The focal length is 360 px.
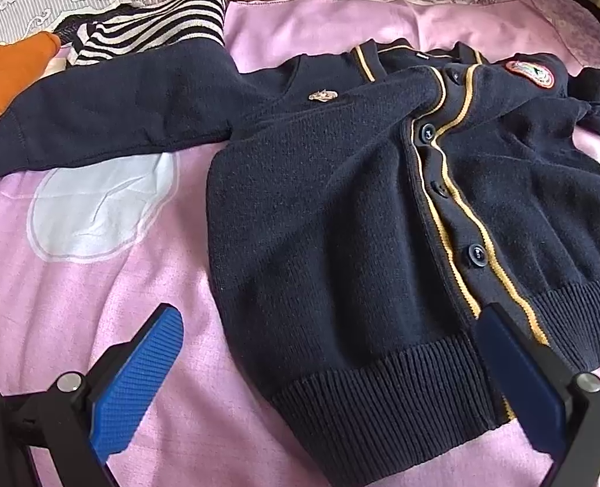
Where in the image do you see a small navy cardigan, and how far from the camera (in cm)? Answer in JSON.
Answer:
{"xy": [391, 198], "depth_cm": 20.6}

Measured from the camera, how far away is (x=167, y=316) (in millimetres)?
111

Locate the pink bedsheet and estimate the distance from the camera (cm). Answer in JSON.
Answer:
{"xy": [43, 290], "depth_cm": 19.8}

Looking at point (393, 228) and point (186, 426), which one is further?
point (393, 228)

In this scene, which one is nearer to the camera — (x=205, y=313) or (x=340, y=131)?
(x=205, y=313)

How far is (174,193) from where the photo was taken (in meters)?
0.244

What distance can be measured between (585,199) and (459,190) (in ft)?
0.319

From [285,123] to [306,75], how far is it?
0.140 meters

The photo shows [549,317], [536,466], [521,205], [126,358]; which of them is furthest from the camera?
[521,205]

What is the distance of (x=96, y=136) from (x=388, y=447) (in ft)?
1.081

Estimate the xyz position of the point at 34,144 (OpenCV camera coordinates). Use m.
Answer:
(-0.271, -0.090, 0.277)

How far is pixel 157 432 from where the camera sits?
0.148 meters

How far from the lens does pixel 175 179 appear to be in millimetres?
255

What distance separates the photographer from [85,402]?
0.227ft

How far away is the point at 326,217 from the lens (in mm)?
209

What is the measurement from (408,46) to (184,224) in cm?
31.3

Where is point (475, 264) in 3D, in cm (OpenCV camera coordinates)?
(9.4, 1.3, 17.7)

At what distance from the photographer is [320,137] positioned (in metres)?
0.206

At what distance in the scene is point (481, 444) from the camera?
0.131 metres
